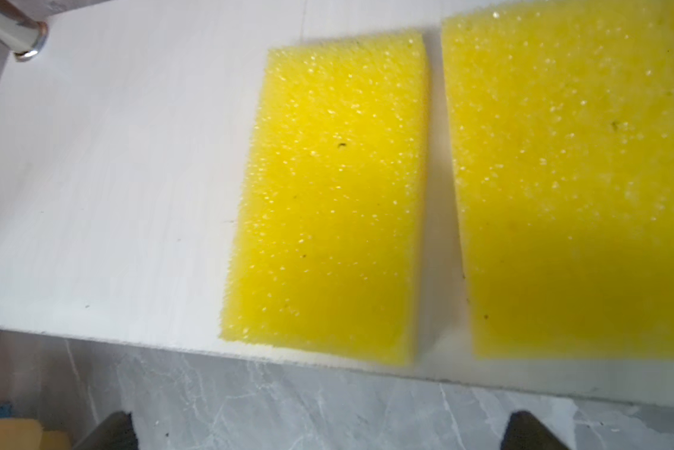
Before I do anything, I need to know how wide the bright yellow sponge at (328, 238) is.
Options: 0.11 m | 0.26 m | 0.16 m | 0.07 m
0.07 m
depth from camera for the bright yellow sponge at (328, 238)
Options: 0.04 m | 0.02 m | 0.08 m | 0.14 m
0.14 m
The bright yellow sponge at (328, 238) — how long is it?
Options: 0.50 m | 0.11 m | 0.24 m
0.11 m
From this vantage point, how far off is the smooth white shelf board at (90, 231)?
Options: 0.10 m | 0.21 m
0.21 m
